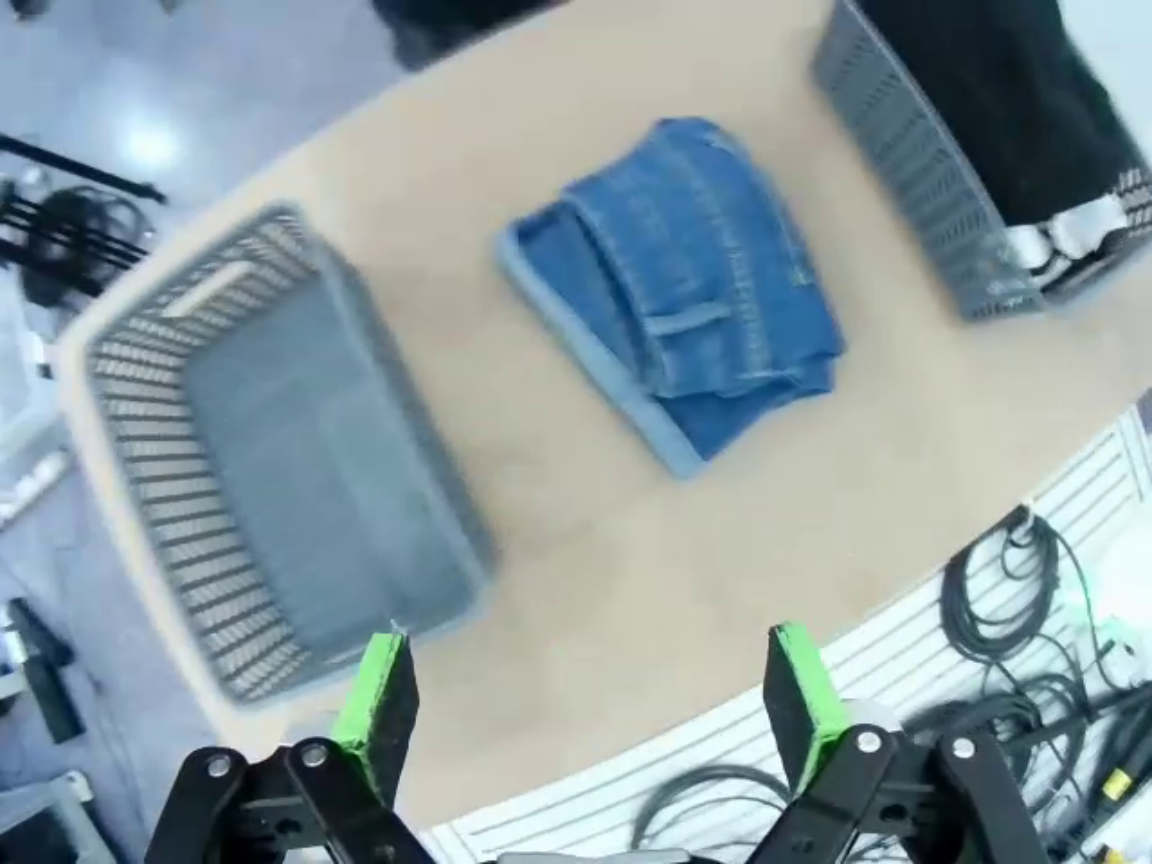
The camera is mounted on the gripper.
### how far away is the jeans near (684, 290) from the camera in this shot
42.9 cm

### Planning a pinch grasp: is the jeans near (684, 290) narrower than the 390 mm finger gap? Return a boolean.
true

